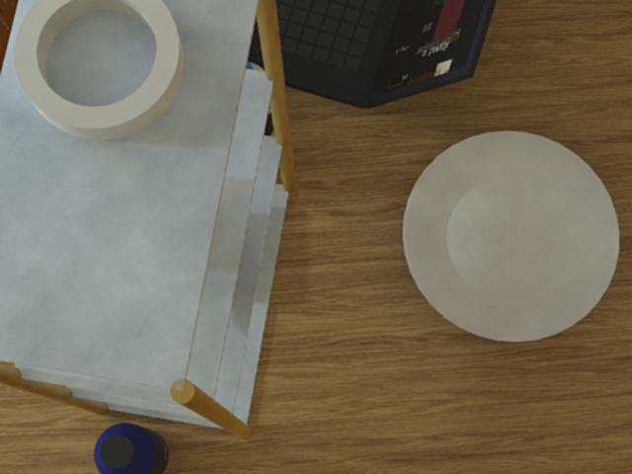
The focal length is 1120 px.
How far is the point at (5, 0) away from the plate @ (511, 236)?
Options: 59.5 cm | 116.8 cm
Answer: 59.5 cm
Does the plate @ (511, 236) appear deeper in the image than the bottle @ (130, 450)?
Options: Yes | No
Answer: Yes
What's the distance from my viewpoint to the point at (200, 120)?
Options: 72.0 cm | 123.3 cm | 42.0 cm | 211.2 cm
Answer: 72.0 cm
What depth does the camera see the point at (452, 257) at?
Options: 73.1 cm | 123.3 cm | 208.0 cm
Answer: 123.3 cm
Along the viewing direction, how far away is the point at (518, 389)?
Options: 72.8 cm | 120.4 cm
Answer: 120.4 cm
